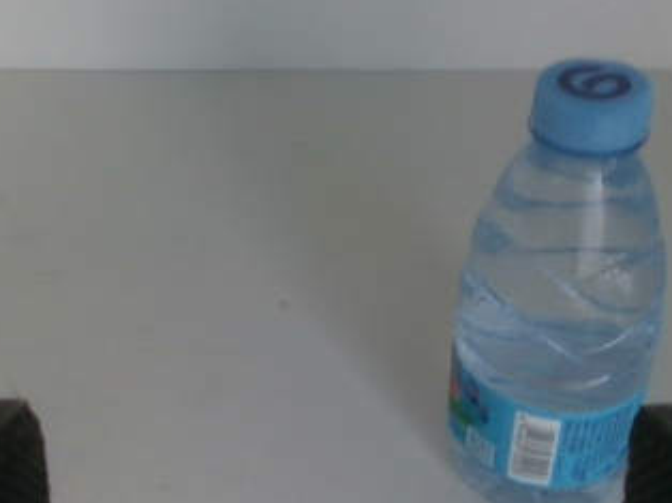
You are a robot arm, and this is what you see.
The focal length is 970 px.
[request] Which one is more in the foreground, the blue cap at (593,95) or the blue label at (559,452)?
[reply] Closer: the blue cap
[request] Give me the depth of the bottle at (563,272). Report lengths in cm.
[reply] I'd say 28.5 centimeters.
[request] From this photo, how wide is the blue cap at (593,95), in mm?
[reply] Around 30 millimeters, I'd say.
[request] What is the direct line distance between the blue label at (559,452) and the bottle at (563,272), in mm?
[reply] About 66 millimeters, straight-line.
